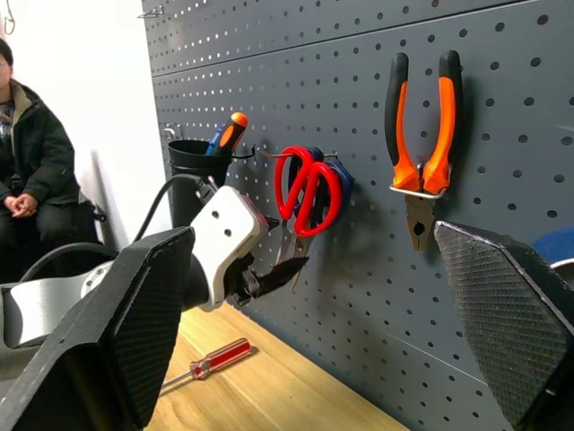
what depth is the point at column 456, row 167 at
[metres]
0.276 m
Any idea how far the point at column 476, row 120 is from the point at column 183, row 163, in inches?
12.2 in
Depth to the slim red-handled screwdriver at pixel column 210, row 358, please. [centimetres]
46.9 cm
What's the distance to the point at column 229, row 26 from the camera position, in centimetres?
46.1 cm
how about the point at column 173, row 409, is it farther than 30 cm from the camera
yes
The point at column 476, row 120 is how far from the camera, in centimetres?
25.8 cm
